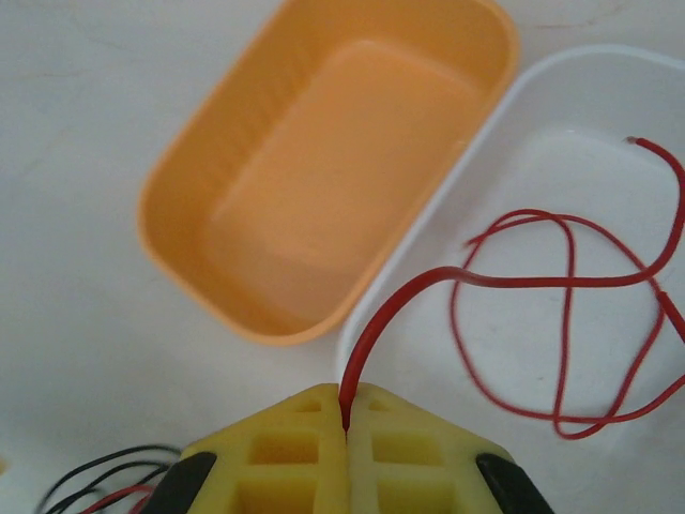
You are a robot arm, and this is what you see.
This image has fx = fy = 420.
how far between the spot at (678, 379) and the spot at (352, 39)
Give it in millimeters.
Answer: ~307 millimeters
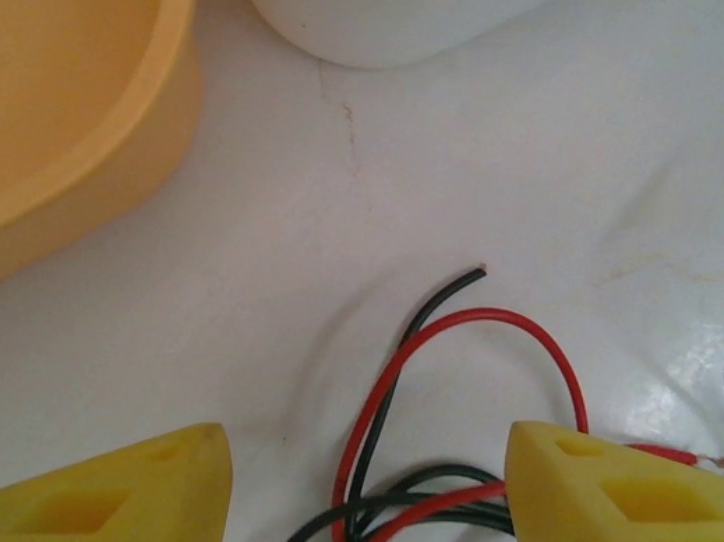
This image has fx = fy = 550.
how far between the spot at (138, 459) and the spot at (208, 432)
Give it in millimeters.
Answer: ~12 millimeters
